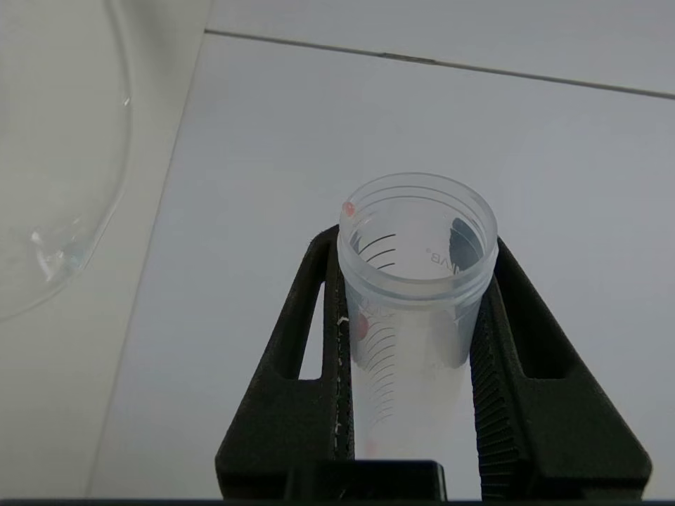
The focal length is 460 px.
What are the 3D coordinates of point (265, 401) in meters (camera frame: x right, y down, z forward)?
(-0.016, 0.034, 0.106)

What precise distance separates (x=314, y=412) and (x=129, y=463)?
28.4cm

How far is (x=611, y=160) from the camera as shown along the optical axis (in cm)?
35.2

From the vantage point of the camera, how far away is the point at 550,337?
0.389 ft

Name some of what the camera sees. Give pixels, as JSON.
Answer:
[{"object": "clear graduated test tube", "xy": [416, 281]}]

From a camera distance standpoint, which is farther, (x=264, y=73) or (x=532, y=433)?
(x=264, y=73)

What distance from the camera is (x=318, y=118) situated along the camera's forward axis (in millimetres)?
372

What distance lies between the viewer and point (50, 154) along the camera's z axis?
0.244m

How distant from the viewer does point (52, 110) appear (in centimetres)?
24.1

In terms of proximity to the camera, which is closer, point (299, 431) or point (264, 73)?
point (299, 431)

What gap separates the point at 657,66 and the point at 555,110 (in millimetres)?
99

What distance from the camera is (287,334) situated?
0.418 ft

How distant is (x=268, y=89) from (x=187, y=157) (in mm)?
86

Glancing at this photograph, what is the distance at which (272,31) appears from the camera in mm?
392

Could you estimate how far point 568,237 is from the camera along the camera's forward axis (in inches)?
13.39

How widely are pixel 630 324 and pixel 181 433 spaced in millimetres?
335

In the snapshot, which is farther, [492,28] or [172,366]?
[492,28]

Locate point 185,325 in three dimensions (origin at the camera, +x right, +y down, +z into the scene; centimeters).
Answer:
(-11.1, 5.3, 34.3)
